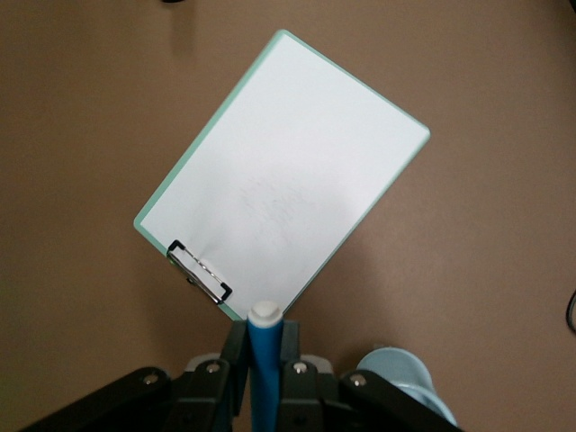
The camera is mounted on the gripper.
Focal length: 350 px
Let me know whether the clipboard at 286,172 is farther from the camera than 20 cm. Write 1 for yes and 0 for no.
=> 1
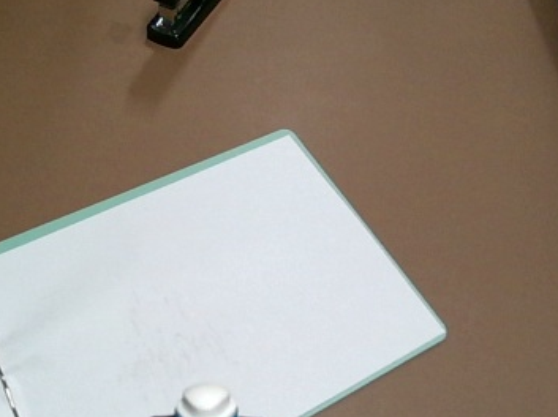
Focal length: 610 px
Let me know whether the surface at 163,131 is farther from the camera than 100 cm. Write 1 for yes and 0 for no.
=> 0
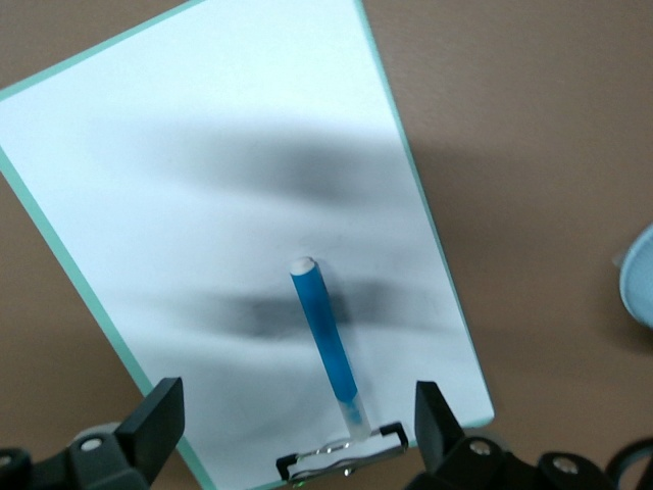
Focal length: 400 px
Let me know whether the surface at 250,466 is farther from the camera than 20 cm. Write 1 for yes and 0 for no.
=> 1
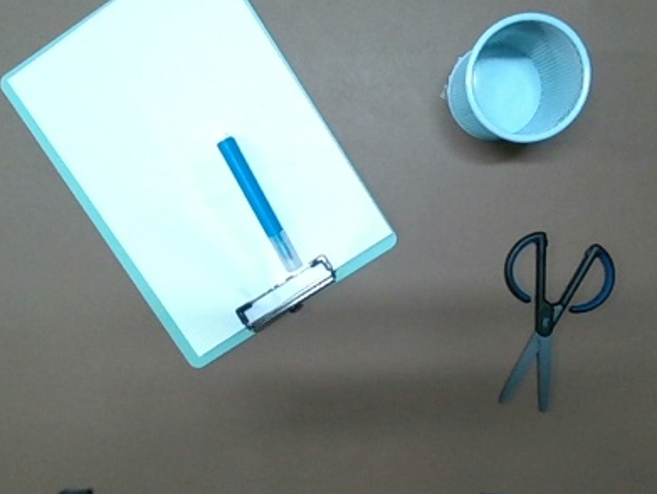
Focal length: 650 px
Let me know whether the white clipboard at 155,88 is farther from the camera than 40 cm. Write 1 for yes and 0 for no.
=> 1
